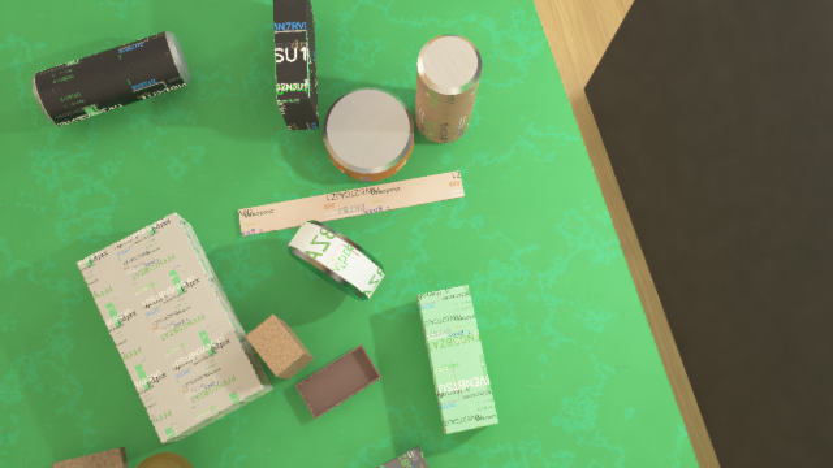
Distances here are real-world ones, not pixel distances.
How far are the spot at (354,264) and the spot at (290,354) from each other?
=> 4 in
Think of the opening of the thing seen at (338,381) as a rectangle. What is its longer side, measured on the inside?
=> 3 in
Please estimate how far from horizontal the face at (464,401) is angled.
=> 0 degrees
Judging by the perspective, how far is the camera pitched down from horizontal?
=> 78 degrees
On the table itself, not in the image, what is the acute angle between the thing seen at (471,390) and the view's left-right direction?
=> 78 degrees
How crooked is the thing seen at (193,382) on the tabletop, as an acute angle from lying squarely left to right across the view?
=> 61 degrees
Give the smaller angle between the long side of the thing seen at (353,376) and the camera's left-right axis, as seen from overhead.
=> 32 degrees
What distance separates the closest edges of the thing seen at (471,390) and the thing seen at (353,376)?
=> 2 in
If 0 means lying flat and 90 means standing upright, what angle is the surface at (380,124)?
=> 0 degrees
